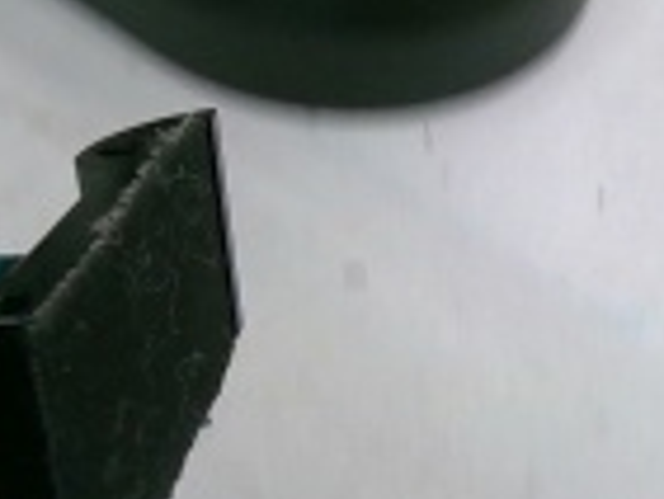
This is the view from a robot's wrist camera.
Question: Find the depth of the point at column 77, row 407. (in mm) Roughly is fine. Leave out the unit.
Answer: 80

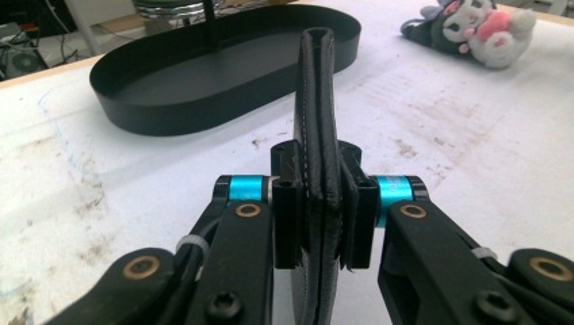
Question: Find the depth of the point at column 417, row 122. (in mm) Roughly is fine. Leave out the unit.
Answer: 252

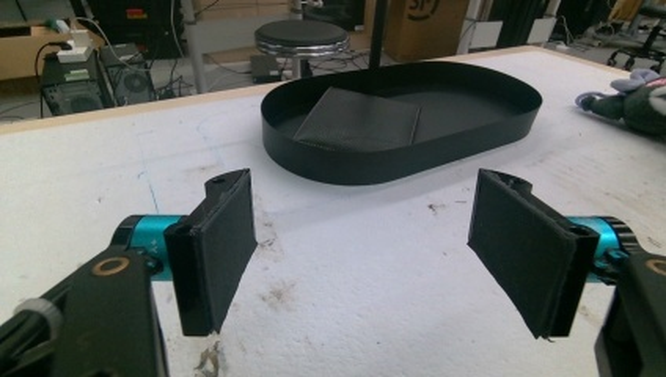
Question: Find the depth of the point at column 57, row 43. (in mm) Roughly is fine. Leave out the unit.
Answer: 1312

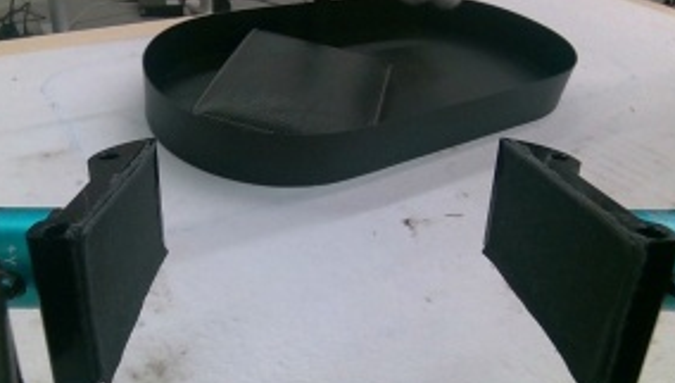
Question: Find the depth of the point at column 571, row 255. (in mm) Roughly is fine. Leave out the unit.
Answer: 88

